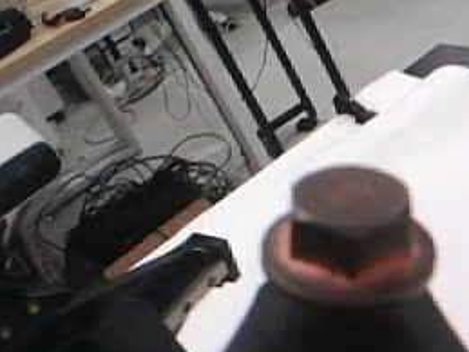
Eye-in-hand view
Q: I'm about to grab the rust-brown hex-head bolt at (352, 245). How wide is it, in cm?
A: 1.9 cm
